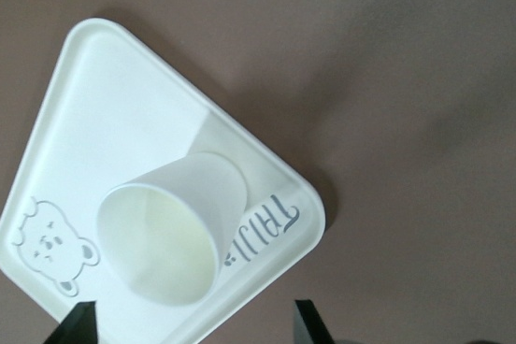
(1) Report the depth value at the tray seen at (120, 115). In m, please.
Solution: 0.262m
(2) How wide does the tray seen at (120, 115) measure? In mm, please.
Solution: 220mm
